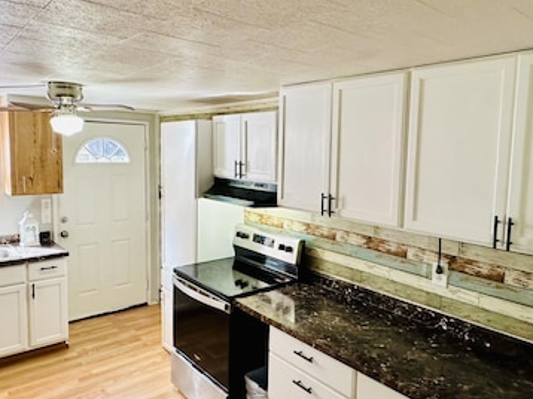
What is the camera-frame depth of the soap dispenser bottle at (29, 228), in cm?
425.4
